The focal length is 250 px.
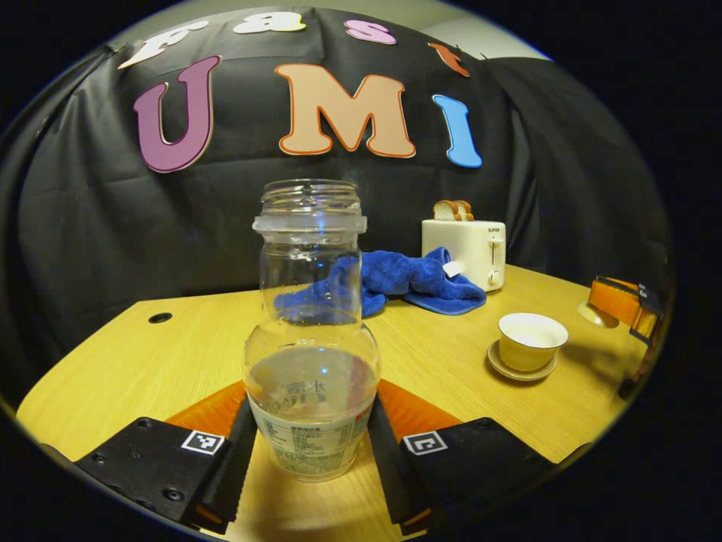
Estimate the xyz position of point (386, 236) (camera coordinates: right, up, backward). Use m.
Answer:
(0.065, 0.096, -0.596)

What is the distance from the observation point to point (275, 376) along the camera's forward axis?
7.1cm

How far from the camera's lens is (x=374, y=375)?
0.086 m

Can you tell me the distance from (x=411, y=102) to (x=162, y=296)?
0.872 m

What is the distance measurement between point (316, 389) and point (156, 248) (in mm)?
551

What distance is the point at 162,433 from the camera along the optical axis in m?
0.043

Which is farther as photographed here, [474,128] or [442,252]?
[474,128]

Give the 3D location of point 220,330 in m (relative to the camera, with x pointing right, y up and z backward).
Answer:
(-0.217, -0.107, -0.321)

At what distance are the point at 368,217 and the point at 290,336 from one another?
516 mm

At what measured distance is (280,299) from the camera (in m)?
0.074

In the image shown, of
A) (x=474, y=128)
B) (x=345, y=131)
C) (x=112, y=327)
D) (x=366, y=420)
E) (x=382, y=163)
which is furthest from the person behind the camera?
(x=474, y=128)

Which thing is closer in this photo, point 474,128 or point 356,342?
point 356,342

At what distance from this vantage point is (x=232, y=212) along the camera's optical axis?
436mm

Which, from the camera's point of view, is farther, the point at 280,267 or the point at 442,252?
the point at 442,252

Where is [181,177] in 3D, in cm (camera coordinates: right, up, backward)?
(-36.5, 23.4, -36.8)

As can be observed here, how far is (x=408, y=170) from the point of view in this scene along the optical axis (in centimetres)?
56.3

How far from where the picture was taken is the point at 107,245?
0.320m

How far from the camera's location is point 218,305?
422 millimetres

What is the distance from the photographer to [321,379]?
73mm

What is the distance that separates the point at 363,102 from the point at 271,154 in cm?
27.1

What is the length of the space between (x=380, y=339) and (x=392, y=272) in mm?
141

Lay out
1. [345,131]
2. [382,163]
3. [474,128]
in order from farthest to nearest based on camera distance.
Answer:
[474,128] > [382,163] > [345,131]

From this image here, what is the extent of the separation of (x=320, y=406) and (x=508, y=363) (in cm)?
23.1
